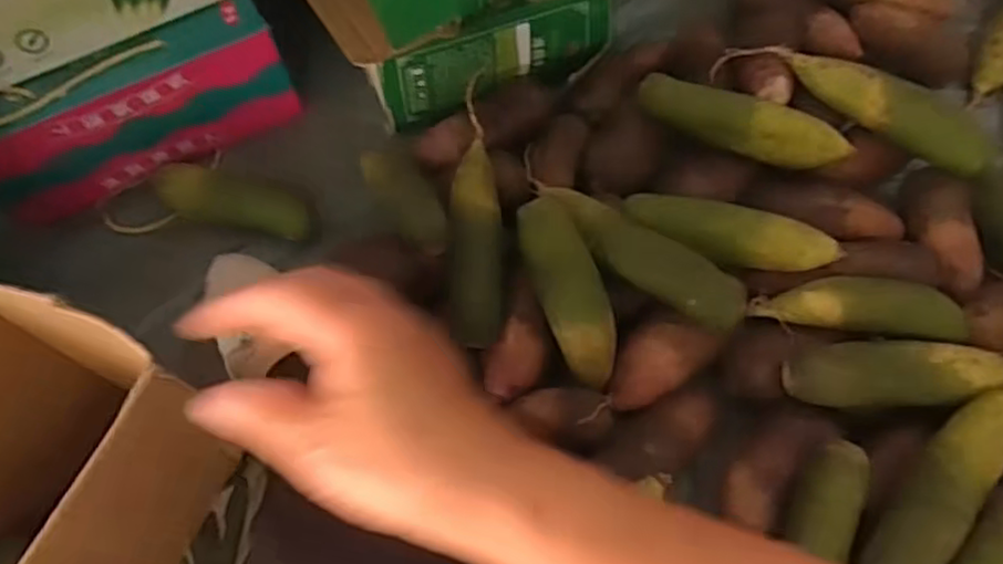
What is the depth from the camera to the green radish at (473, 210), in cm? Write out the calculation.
Edges: (476, 72), (475, 348)
Actual span across the line of sight: about 26.4 cm
Span in the image = sqrt((476 - 475)^2 + (348 - 72)^2) = 276 px
Focal length: about 740 px
Distance = focal length * actual span / span in the image = 740 * 26.4 / 276 = 70.8 cm
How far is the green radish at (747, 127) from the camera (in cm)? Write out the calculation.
Edges: (638, 87), (849, 155)
Actual span across the line of sight: about 23.0 cm
Span in the image = sqrt((849 - 638)^2 + (155 - 87)^2) = 222 px
Distance = focal length * actual span / span in the image = 740 * 23.0 / 222 = 76.7 cm
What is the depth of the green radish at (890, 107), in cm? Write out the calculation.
Edges: (788, 54), (990, 164)
Actual span across the line of sight: about 22.7 cm
Span in the image = sqrt((990 - 788)^2 + (164 - 54)^2) = 230 px
Distance = focal length * actual span / span in the image = 740 * 22.7 / 230 = 73.0 cm
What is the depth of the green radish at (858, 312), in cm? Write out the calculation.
Edges: (749, 301), (968, 323)
Actual span across the line of sight: about 20.3 cm
Span in the image = sqrt((968 - 749)^2 + (323 - 301)^2) = 220 px
Distance = focal length * actual span / span in the image = 740 * 20.3 / 220 = 68.3 cm
